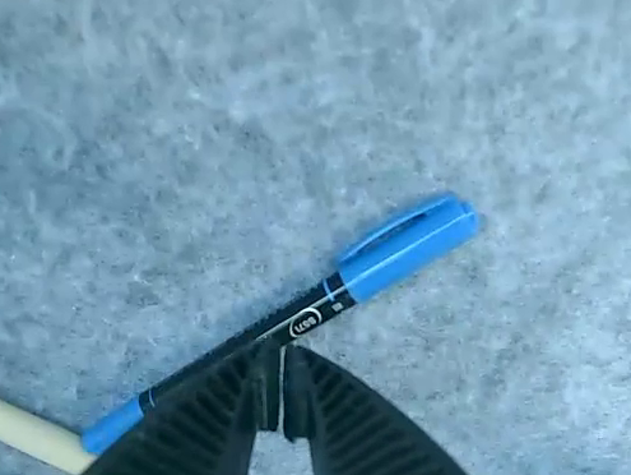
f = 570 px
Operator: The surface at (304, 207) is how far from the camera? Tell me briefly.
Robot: It's 0.159 m away.
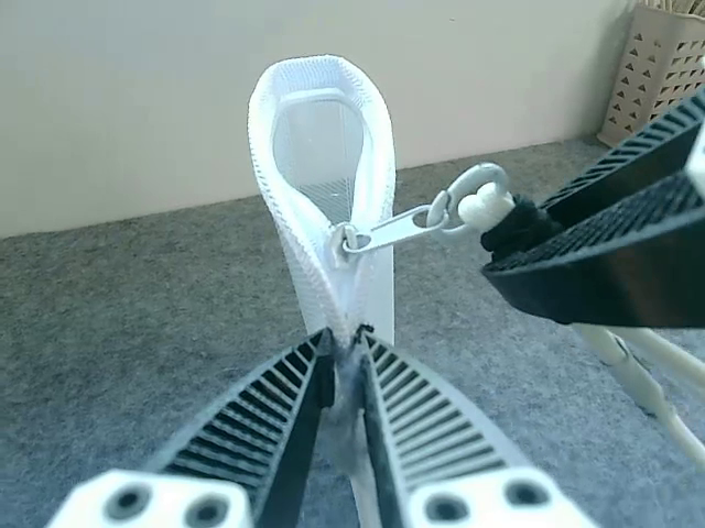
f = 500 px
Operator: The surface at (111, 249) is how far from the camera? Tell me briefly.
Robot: It's 0.437 m away.
